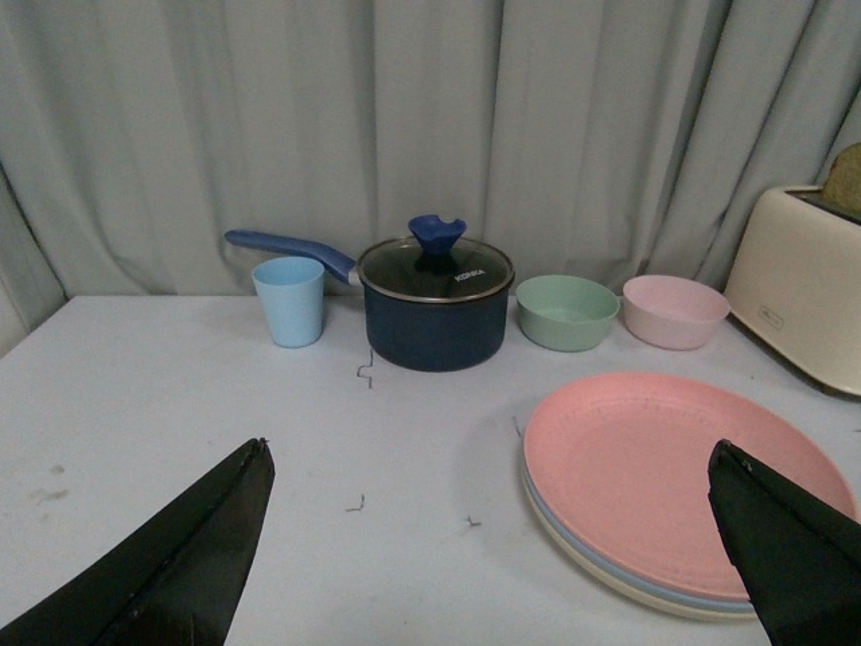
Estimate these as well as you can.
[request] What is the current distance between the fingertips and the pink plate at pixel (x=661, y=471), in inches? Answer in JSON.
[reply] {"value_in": 15.2}
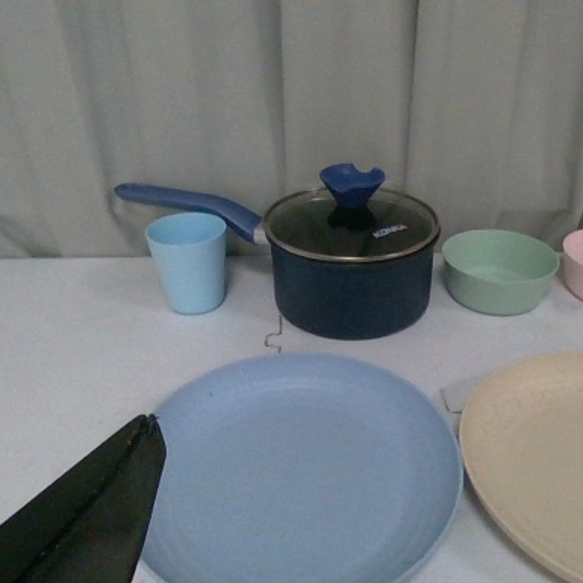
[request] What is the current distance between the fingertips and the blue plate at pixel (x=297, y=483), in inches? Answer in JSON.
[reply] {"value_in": 13.4}
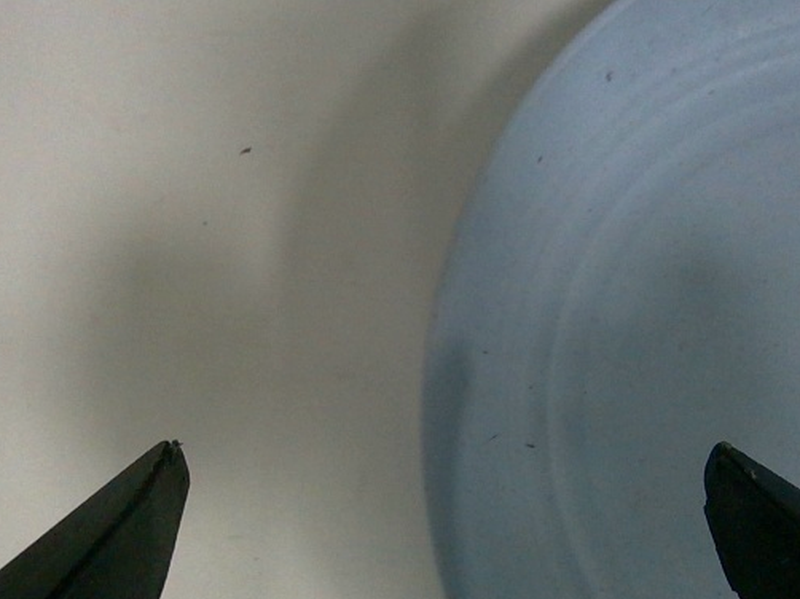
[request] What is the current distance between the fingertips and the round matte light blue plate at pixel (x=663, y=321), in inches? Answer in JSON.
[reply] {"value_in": 2.8}
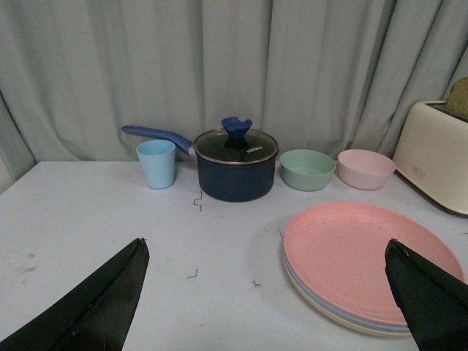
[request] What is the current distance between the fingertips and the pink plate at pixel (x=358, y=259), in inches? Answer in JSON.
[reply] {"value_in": 15.0}
